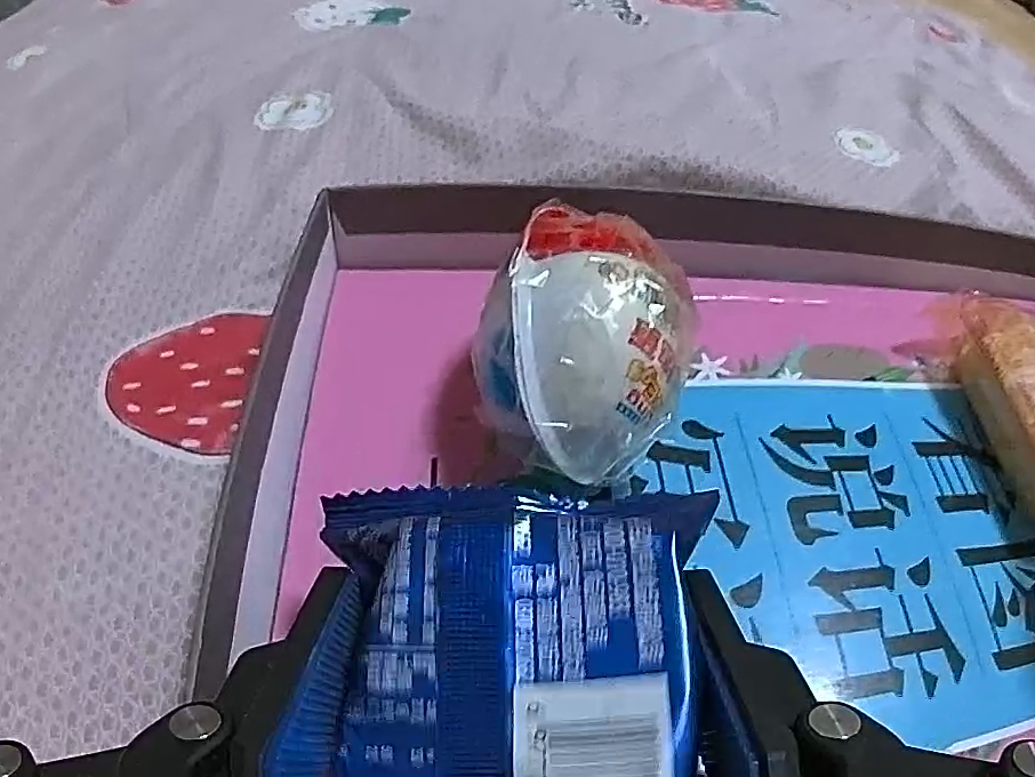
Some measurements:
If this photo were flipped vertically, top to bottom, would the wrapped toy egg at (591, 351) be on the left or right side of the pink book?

right

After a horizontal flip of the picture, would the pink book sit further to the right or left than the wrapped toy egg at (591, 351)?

right

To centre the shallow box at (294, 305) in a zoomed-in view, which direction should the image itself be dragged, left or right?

right

